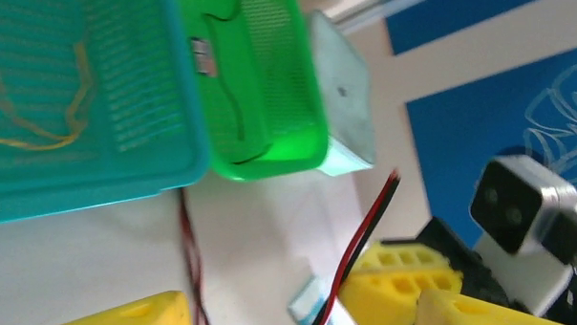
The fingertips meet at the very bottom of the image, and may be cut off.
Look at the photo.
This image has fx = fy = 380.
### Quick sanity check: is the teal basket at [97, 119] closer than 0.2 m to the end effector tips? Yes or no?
no

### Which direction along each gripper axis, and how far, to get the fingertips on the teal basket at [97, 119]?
left: 0.200 m, down: 0.043 m, forward: 0.283 m

